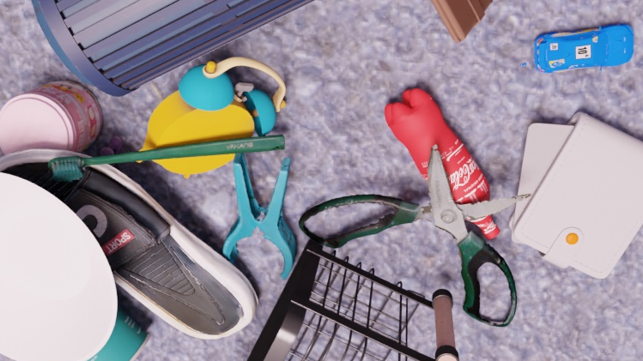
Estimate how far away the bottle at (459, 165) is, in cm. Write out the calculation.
Edges: (400, 98), (495, 238)
True size ≈ 13.8 cm
Apparent size = √((495 - 400)² + (238 - 98)²) = 169 px
Focal length ≈ 790 px
Depth = focal length × true size / apparent size = 790 × 13.8 / 169 = 64.5 cm
